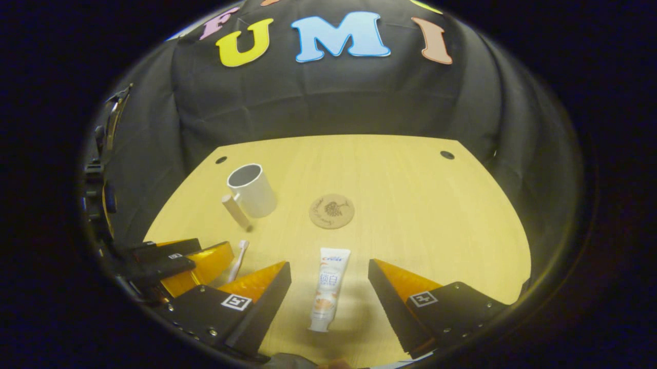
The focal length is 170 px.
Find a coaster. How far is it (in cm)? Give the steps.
Position in the image: (331, 208)
Opposite edges: (309, 211), (354, 211)
Apparent size = 354 - 309 = 45 px
Physical size ~ 8.8 cm
Depth = focal length * physical size / apparent size = 170 * 8.8 / 45 = 33.2 cm
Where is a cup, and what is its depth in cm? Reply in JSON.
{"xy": [252, 199], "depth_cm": 27.1}
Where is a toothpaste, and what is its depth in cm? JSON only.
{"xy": [334, 255], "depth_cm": 22.5}
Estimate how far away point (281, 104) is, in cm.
60.0
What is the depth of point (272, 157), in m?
0.526
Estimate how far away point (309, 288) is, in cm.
20.0
